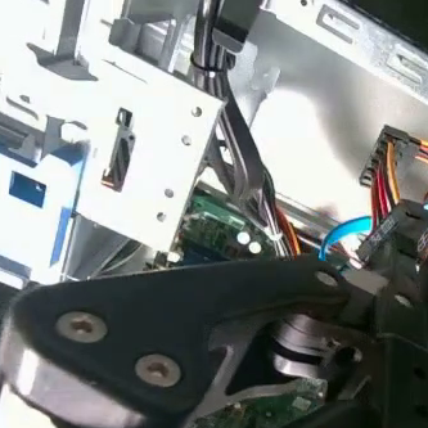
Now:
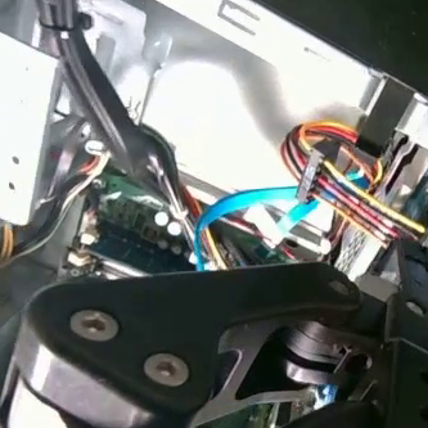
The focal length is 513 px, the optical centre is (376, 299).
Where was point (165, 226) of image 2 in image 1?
[246, 245]
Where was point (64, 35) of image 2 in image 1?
[212, 74]
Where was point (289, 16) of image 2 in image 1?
out of view
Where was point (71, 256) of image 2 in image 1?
hidden
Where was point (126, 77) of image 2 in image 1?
hidden
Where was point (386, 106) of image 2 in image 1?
out of view
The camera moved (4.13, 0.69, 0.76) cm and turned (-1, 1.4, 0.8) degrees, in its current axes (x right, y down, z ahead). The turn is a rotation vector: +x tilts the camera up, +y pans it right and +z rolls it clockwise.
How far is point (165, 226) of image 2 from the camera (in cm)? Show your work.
Same point in image 1: (246, 245)
Lens distortion: small
With the camera's turn undone = (246, 245) rotated by (1, -1.4, -0.8) degrees = (231, 237)
Shift in x = 231 - 165 = 66 px
Pixels from centre = 231 - 376 = -145 px
Depth = (focal length · move right - pixels from centre · move ahead) / shift = (513 · 4.13 - (-145) · 0.76) / 66 = (2118.69 - (-110.2)) / 66 = 2228.89 / 66 = 33.8 cm
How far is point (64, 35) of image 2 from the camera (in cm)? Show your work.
Same point in image 1: (212, 74)
Lens distortion: too large to triangulate
Depth by eye ≈ 16.9 cm
